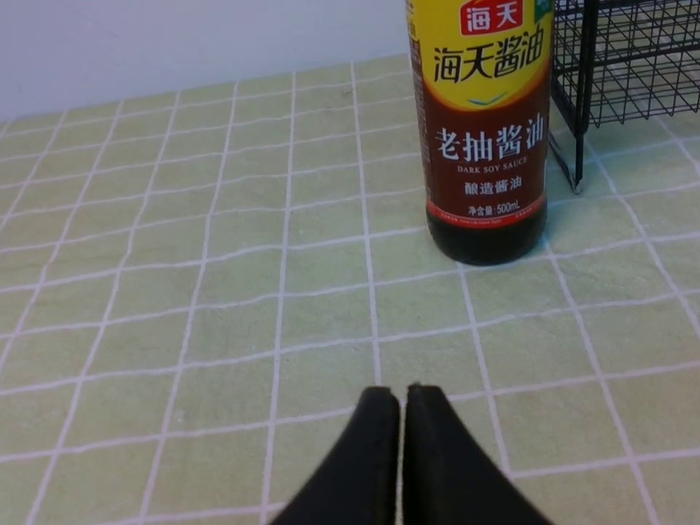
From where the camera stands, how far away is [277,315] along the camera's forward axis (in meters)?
0.341

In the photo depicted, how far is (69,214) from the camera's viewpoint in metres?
0.442

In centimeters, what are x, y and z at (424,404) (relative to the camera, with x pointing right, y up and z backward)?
(1.2, -2.3, -10.4)

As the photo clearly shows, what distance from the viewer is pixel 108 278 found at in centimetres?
38.5

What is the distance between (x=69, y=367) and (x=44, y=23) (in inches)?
12.44

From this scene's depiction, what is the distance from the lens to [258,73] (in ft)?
1.847

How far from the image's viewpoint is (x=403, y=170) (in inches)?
16.74

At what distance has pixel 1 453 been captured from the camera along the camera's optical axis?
0.299 metres

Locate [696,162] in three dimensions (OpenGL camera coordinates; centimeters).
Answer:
(20.4, 5.9, -38.0)

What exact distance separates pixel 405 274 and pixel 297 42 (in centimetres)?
28.2

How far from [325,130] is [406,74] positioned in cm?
9.7

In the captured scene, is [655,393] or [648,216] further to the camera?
[648,216]

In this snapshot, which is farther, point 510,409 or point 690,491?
point 510,409

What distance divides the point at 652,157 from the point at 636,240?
7.8 centimetres

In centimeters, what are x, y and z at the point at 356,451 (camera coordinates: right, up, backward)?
(0.1, -2.6, -9.0)

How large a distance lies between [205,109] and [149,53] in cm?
6.7

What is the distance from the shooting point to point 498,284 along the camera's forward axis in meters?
0.333

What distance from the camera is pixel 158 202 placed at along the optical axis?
438 millimetres

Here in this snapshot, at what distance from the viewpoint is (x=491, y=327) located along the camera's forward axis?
31.1 cm

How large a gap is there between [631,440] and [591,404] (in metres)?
0.021

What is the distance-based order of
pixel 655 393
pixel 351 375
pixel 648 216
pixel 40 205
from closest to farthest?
pixel 655 393
pixel 351 375
pixel 648 216
pixel 40 205

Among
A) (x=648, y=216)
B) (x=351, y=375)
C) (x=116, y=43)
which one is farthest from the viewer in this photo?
(x=116, y=43)

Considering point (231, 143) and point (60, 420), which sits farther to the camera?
point (231, 143)
